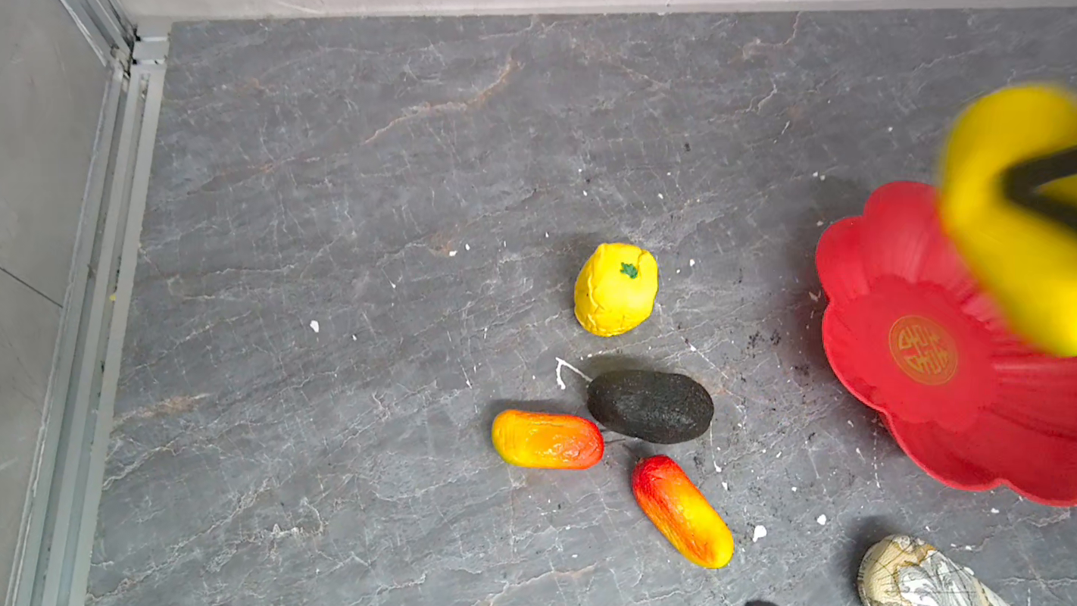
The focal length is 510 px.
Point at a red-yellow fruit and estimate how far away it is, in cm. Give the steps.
Position in the image: (536, 441)
Opposite edges: (491, 435), (604, 447)
Size in pixels = √((604 − 491)² + (447 − 435)²) = 114 px
Real size ≈ 8.1 cm
Depth = focal length × real size / size in pixels = 510 × 8.1 / 114 = 36.2 cm
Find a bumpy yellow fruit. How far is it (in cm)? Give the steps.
Position in the image: (617, 283)
Opposite edges: (575, 290), (657, 290)
Size in pixels = 657 − 575 = 82 px
Real size ≈ 6.0 cm
Depth = focal length × real size / size in pixels = 510 × 6.0 / 82 = 37.3 cm
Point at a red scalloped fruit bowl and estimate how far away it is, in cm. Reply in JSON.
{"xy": [996, 413], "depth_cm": 42.4}
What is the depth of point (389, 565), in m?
0.36
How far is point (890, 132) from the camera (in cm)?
52.4
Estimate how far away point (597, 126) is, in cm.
50.0
